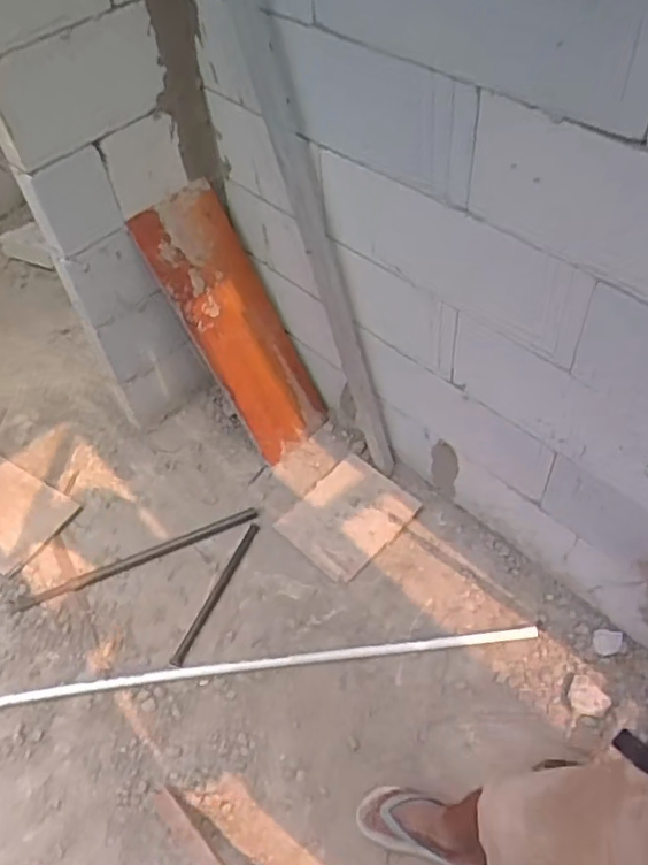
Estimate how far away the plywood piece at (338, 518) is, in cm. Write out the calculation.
Opposite edges: (309, 560), (390, 479)
Actual size ≈ 28.4 cm
Apparent size = √((390 - 309)² + (560 - 479)²) = 115 px
Focal length ≈ 680 px
Distance = focal length × actual size / apparent size = 680 × 28.4 / 115 = 167.9 cm
